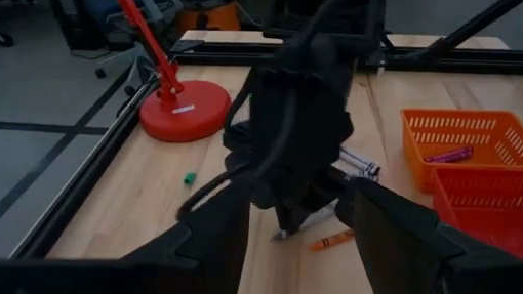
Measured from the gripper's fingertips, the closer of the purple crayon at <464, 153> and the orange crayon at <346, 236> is the orange crayon.
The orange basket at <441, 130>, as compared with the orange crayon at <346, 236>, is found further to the right in the image.
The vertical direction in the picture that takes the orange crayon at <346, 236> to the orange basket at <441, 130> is up.
